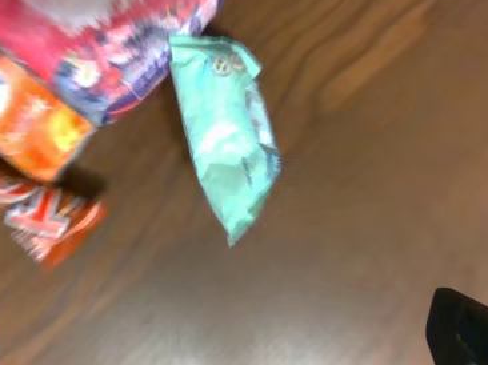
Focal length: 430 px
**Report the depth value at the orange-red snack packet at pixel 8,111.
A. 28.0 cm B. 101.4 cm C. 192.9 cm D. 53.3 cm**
A. 28.0 cm

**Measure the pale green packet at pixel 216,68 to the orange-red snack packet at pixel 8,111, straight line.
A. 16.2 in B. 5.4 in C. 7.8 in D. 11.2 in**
B. 5.4 in

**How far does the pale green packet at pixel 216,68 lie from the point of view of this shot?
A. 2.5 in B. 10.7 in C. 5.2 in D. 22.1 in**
B. 10.7 in

